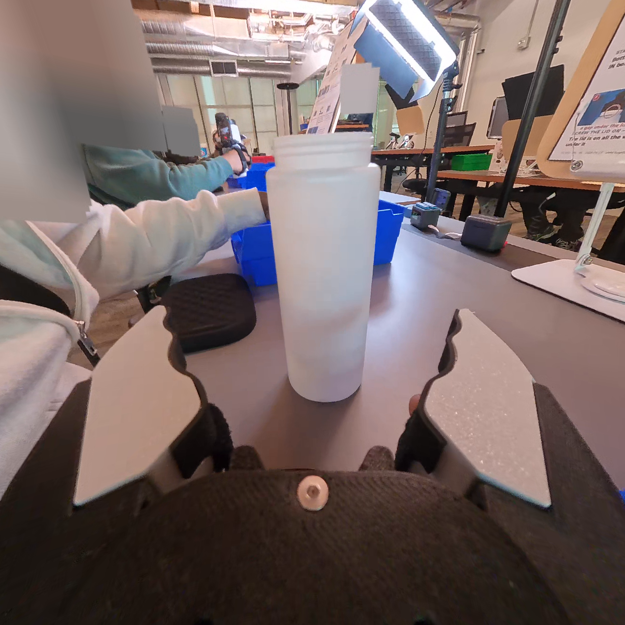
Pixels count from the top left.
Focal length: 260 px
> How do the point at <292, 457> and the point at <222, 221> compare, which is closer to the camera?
The point at <292, 457>
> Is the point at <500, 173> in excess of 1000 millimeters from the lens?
Yep
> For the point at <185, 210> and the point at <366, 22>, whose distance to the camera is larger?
The point at <366, 22>
